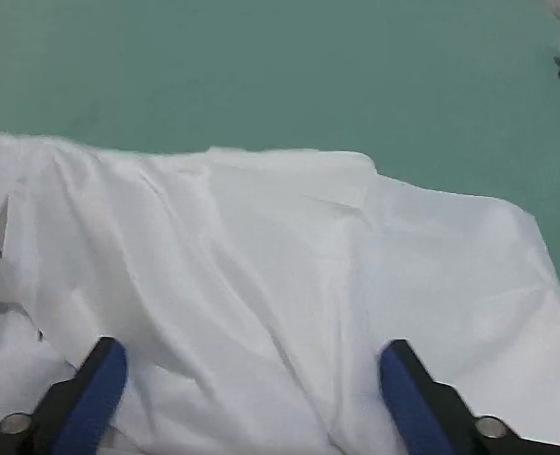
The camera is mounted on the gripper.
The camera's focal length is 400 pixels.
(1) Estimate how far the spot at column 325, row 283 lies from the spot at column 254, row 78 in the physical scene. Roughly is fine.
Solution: 170 mm
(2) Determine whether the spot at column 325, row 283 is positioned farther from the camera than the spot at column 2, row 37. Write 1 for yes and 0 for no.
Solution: 0
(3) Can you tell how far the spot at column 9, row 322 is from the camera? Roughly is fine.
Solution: 107 mm
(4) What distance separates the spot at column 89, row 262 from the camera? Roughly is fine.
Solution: 103 mm
